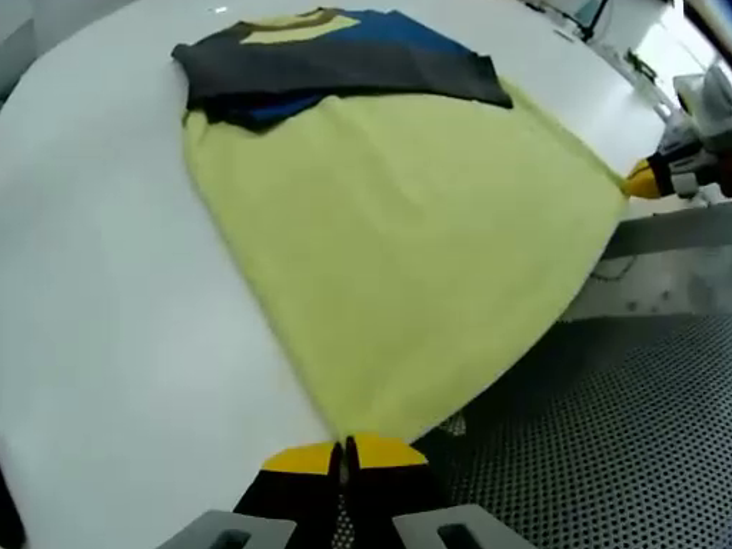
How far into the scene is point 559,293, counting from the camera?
The camera is 17.1 centimeters from point 559,293.
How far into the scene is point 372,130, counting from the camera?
The camera is 19.3 centimeters from point 372,130.
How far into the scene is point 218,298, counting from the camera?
The camera is 13.2 centimeters from point 218,298.
